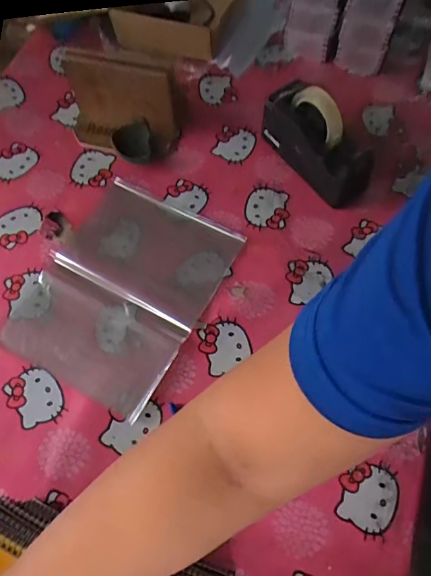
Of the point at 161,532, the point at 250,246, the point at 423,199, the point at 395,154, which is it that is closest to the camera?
the point at 423,199

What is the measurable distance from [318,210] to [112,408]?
43.9 cm

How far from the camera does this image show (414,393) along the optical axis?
19.4cm

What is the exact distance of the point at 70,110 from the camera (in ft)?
2.617

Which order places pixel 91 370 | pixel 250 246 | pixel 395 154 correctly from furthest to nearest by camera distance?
pixel 395 154
pixel 250 246
pixel 91 370

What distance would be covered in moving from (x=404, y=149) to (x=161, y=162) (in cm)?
43.5

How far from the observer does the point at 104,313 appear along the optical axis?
65.3 centimetres

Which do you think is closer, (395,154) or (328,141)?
(328,141)

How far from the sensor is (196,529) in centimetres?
27.3

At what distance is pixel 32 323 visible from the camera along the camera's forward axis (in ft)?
2.120

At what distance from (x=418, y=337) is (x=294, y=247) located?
0.509 meters

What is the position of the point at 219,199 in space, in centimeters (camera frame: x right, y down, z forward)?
(0.6, -14.8, 72.8)

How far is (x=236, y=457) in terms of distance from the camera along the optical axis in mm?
256

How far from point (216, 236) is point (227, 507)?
1.616ft

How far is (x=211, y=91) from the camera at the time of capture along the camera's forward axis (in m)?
0.809

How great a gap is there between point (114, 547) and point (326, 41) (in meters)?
0.817

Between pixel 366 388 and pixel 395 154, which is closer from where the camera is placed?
pixel 366 388

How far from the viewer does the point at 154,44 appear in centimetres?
80.3

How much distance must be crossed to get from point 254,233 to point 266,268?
0.212 ft

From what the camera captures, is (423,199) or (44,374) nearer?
(423,199)

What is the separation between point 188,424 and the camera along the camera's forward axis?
27.0 centimetres

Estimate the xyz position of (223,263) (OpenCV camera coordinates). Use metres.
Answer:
(0.012, -0.038, 0.674)

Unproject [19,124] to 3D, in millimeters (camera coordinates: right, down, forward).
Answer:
(-361, -301, 797)
